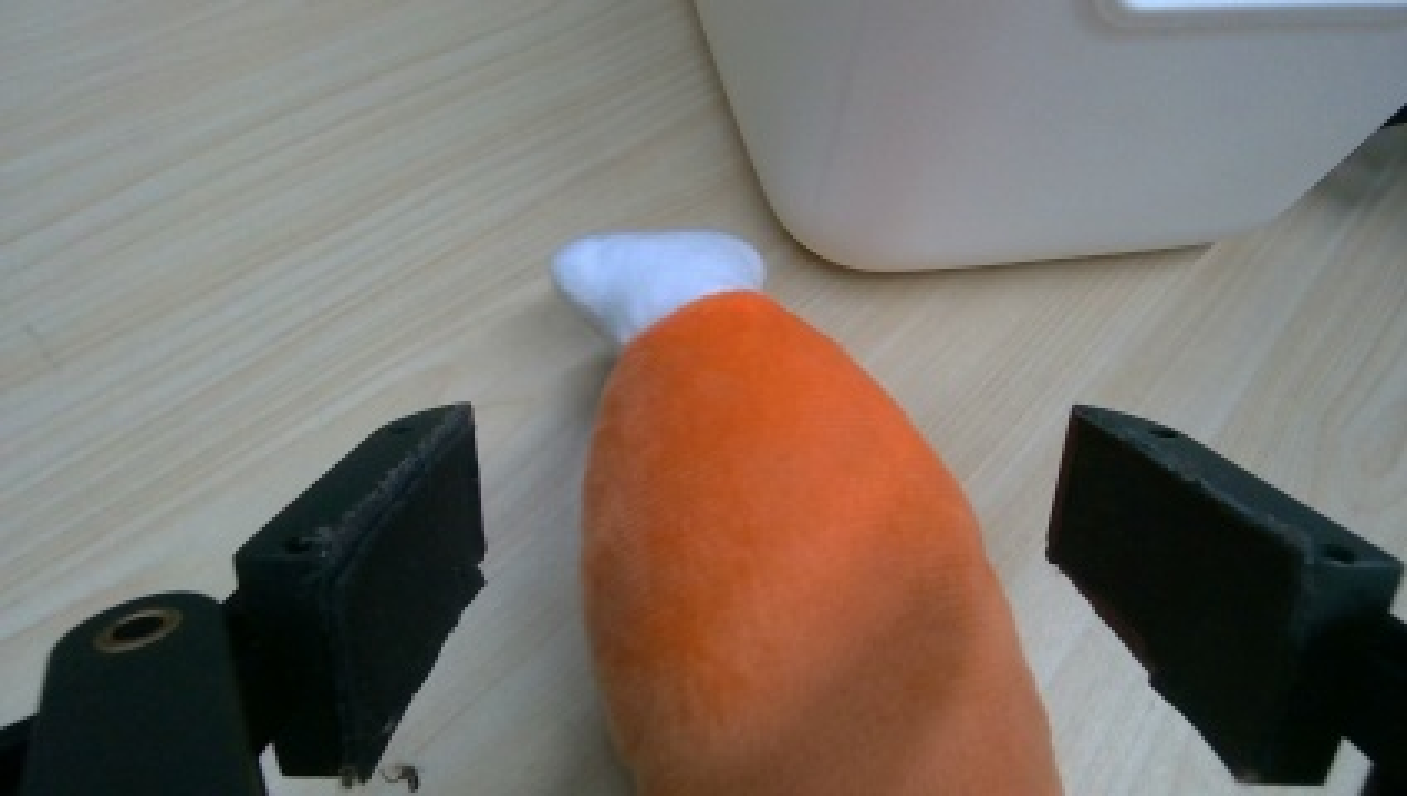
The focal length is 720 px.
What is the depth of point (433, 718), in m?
0.142
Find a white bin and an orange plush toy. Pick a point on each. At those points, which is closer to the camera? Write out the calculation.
White bin: at (980, 131), depth ≈ 15.8 cm
Orange plush toy: at (814, 671), depth ≈ 10.6 cm
Compare the depths: 10.6 < 15.8
Answer: orange plush toy
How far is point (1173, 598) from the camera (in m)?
0.077
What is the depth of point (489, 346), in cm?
18.7
